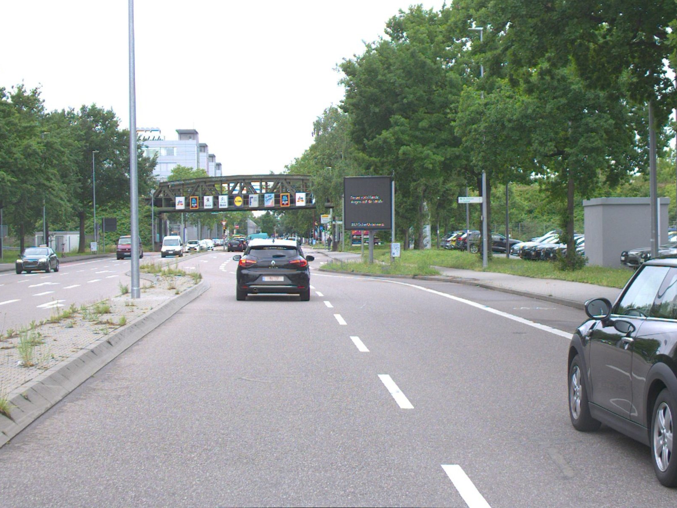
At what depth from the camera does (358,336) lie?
71.9 feet

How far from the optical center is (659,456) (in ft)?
31.3

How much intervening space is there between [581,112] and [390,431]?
3736 centimetres

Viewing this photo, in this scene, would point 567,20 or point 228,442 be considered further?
point 567,20

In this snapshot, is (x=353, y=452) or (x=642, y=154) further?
(x=642, y=154)

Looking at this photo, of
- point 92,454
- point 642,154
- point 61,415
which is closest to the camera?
point 92,454

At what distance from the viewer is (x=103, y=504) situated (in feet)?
26.8

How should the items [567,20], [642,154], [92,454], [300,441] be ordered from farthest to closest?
[642,154] → [567,20] → [300,441] → [92,454]

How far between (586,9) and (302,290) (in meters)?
9.26

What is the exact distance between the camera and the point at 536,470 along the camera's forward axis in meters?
9.62

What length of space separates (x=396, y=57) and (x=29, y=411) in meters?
60.4

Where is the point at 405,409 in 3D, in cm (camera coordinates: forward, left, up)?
(1287, -60, -137)

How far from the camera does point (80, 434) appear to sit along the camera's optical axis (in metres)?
10.9

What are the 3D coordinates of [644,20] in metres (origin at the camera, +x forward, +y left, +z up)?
(28.75, -6.06, 4.60)

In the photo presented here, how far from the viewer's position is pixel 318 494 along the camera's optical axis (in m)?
8.59

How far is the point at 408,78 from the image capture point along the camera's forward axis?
65.7 m

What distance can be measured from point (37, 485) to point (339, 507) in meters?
1.90

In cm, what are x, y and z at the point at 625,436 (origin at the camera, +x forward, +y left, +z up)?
(1018, -201, -127)

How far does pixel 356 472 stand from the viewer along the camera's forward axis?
940cm

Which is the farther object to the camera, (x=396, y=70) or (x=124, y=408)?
(x=396, y=70)

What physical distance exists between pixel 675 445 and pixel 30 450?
447 centimetres

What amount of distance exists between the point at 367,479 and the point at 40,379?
5.17 m

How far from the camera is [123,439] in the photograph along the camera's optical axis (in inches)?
424
